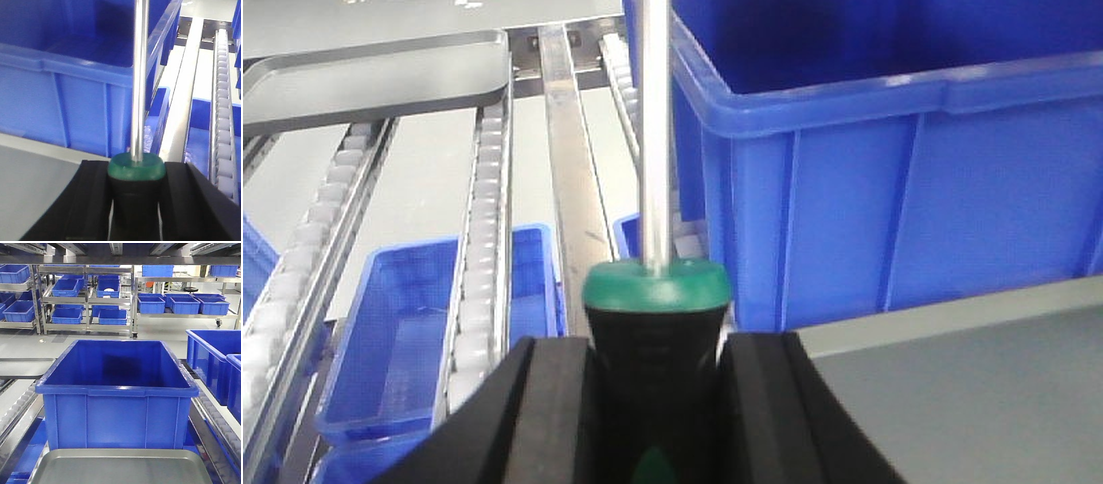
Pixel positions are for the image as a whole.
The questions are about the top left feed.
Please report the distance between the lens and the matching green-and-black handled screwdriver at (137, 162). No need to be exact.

The z-distance from the camera to the matching green-and-black handled screwdriver at (137, 162) is 11 cm.

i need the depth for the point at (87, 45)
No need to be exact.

From the lens, the point at (87, 45) is about 73 cm away.

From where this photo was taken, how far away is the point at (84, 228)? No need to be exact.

The point at (84, 228) sits 8 cm from the camera.

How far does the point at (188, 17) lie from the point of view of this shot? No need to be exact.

The point at (188, 17) has a depth from the camera of 88 cm.

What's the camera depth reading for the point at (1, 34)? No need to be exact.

Seen from the camera, the point at (1, 34) lies at a depth of 53 cm.

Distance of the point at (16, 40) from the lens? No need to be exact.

From the look of it, the point at (16, 40) is 58 cm from the camera.

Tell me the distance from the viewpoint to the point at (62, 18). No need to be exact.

Measured from the camera, the point at (62, 18) is 73 cm away.

